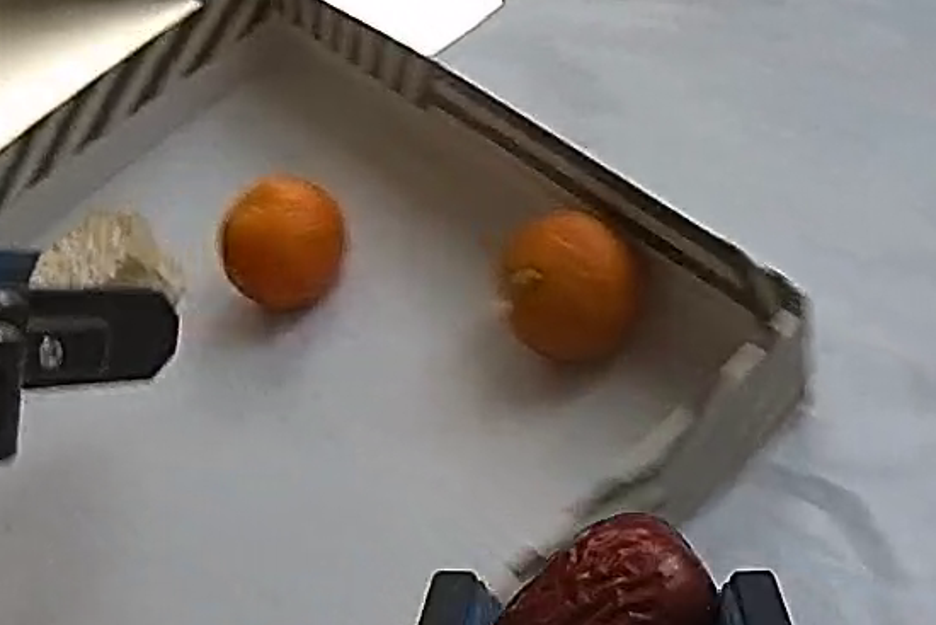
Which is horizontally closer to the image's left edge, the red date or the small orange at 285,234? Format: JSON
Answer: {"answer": "the small orange"}
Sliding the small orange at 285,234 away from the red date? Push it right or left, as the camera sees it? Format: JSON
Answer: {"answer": "left"}
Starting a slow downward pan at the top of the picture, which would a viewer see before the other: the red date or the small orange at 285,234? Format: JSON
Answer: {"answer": "the small orange"}
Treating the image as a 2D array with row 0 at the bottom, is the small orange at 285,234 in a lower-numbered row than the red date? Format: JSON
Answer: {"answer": "no"}
